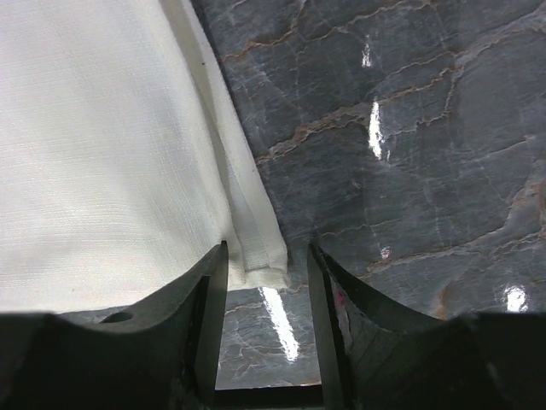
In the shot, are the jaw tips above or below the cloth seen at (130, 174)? below
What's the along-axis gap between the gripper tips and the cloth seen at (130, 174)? 2.2cm
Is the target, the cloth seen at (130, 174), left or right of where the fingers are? left
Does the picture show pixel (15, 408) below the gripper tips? yes
